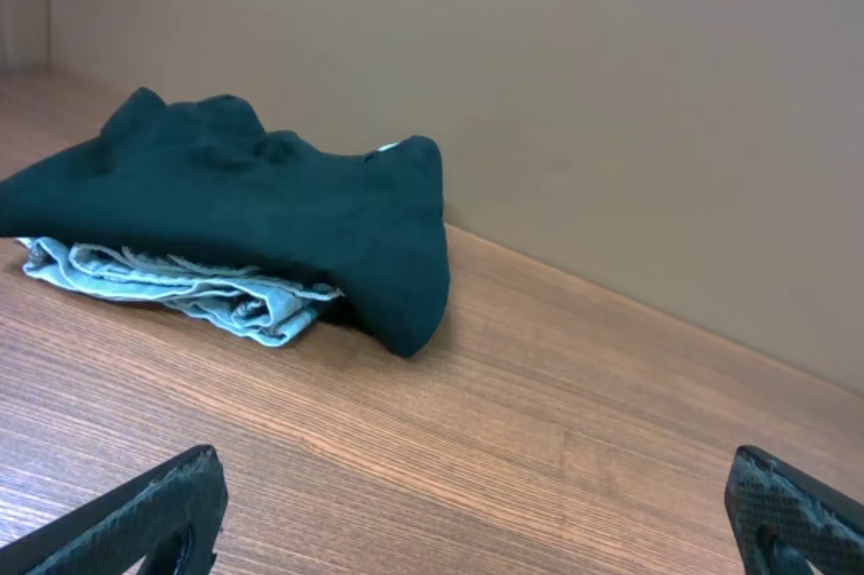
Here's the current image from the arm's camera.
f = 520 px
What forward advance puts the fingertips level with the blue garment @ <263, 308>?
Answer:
23.5 centimetres
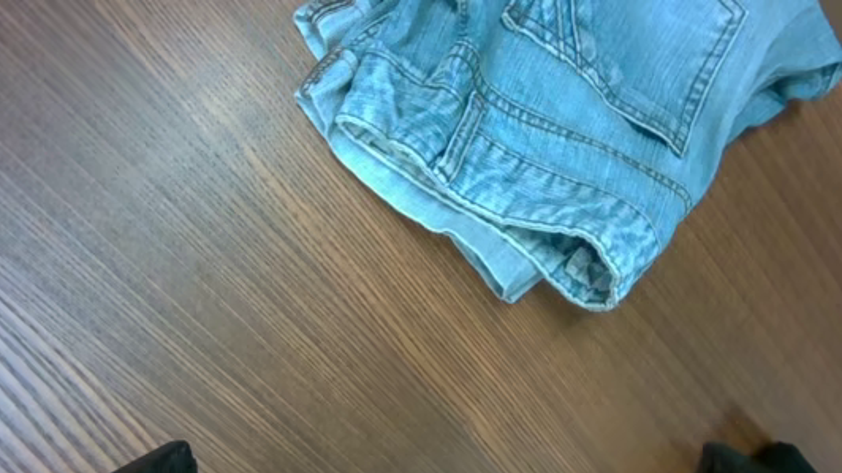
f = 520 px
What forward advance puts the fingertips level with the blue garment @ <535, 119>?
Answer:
22.0 centimetres
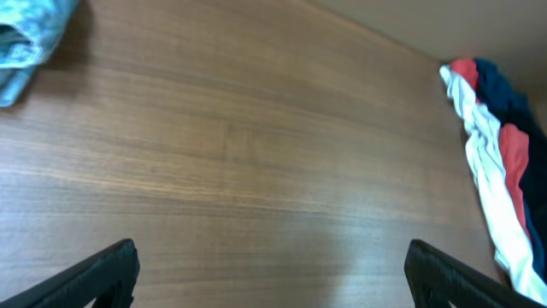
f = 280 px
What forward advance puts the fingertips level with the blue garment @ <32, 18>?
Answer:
18.0 centimetres
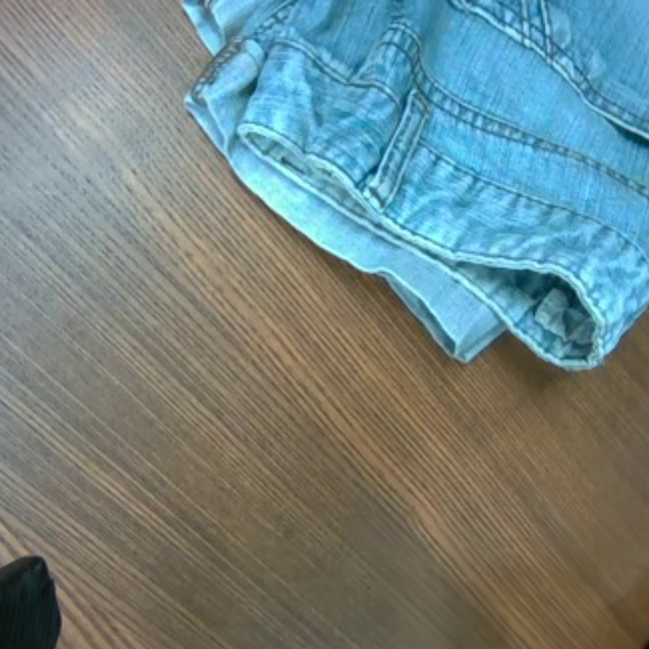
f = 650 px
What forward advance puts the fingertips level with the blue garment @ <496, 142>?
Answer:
21.4 centimetres
